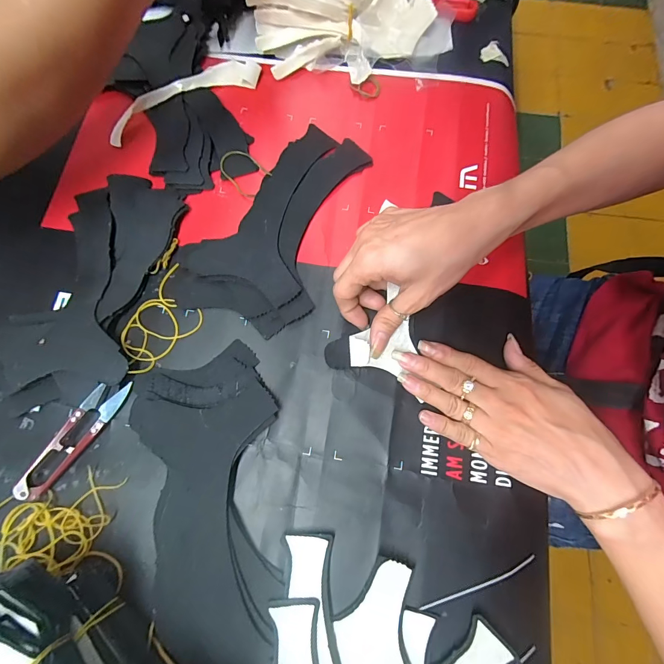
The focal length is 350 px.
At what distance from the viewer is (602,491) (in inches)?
8.66

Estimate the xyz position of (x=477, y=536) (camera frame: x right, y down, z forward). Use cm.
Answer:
(10.7, 15.0, 25.4)

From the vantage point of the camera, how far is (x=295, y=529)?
0.253 meters

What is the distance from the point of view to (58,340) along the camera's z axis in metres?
0.278

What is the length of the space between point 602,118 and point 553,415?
5.306 feet

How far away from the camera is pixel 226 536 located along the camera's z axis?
0.812 feet

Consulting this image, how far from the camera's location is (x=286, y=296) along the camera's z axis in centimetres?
29.1

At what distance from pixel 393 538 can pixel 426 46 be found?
1.532 feet

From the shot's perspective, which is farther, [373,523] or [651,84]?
[651,84]

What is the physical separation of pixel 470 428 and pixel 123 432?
267 millimetres

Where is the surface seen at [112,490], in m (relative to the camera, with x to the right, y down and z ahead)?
(-0.164, 0.119, 0.258)

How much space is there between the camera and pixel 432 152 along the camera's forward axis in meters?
0.339

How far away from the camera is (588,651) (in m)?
0.844

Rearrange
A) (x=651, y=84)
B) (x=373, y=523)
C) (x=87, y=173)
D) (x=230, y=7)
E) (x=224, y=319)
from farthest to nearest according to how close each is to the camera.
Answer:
1. (x=651, y=84)
2. (x=230, y=7)
3. (x=87, y=173)
4. (x=224, y=319)
5. (x=373, y=523)

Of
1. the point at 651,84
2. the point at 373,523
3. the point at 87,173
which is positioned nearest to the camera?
the point at 373,523

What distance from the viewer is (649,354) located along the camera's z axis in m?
0.318

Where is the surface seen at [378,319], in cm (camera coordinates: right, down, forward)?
(3.7, -1.0, 27.5)

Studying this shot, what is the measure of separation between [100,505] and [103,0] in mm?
367

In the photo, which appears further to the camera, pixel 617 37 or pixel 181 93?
pixel 617 37

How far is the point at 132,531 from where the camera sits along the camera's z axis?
0.828 feet

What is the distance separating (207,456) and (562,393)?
266 millimetres

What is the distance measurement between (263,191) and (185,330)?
14.4 centimetres
